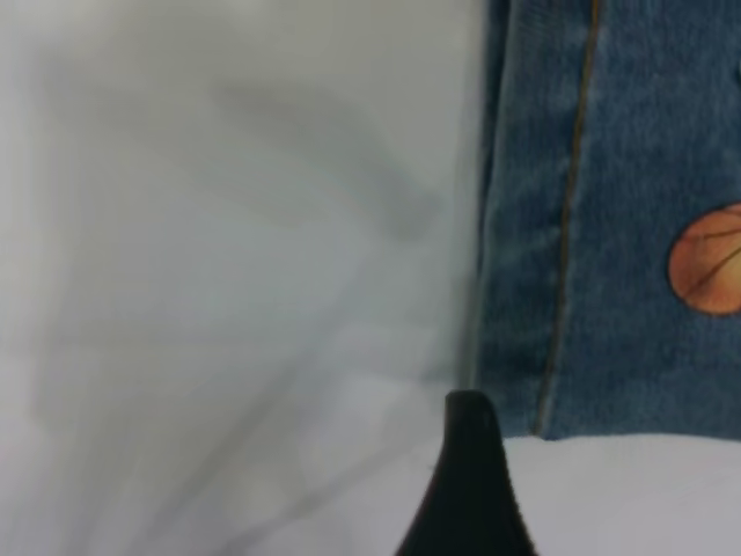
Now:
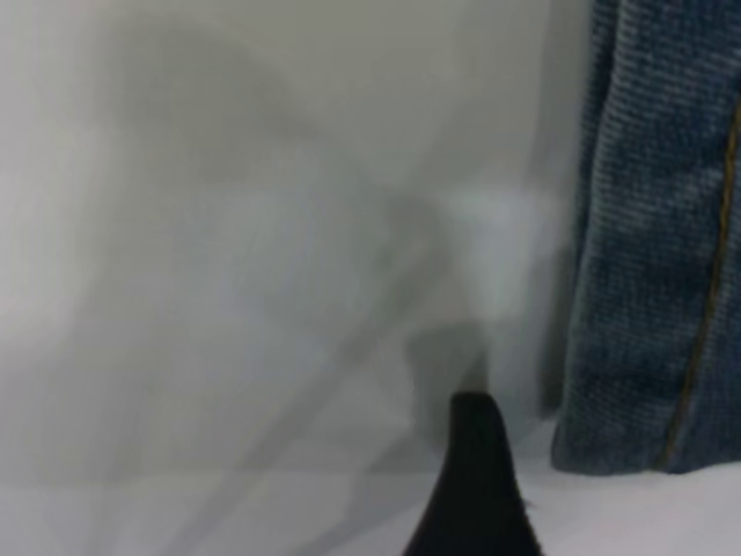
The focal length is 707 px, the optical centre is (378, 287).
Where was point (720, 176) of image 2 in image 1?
[561, 233]
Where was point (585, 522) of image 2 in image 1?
hidden
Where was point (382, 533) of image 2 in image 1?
[339, 499]
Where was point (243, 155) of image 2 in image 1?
[271, 208]
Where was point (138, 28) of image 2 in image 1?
[218, 129]
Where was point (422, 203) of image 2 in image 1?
[381, 243]
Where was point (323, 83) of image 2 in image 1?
[325, 166]
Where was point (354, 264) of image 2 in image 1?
[335, 283]
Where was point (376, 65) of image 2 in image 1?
[358, 157]
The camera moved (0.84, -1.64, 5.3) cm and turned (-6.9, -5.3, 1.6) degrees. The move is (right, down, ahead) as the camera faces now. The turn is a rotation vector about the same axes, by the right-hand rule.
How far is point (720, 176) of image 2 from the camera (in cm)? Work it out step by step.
In image 1: (561, 233)
Lens distortion: small
With the camera's turn undone = (561, 233) rotated by (6.9, 5.3, -1.6) degrees = (634, 137)
Parallax in x = 634 - 720 = -86 px
Pixels from centre = 634 - 378 = 256 px
Depth = (focal length * move right - pixels from centre * move ahead) / parallax = (707 * 0.84 - 256 * 5.3) / (-86) = (593.88 - 1356.8) / (-86) = -762.92 / (-86) = 8.9 cm
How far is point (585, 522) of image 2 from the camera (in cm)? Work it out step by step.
In image 1: hidden, so can't triangulate
Depth ~ 14.8 cm
